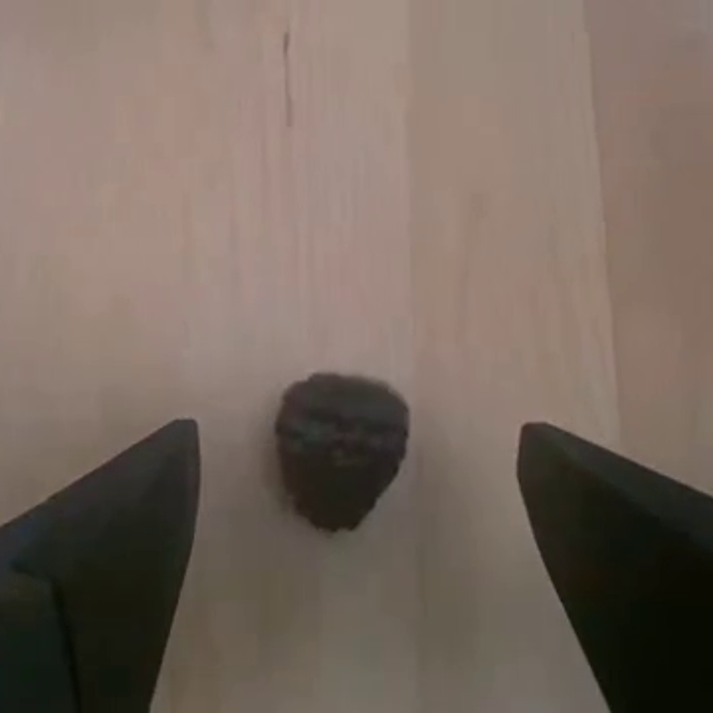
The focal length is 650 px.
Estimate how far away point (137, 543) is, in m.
0.082
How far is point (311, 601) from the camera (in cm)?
12.4
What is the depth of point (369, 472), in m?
0.121
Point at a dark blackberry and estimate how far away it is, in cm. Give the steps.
Position in the image: (343, 450)
Edge pixels: (321, 529), (352, 374)
Span in pixels = √((352 - 321)² + (529 - 374)²) = 158 px
True span ≈ 3.1 cm
Distance from the camera = focal length × true span / span in pixels = 650 × 3.1 / 158 = 12.8 cm
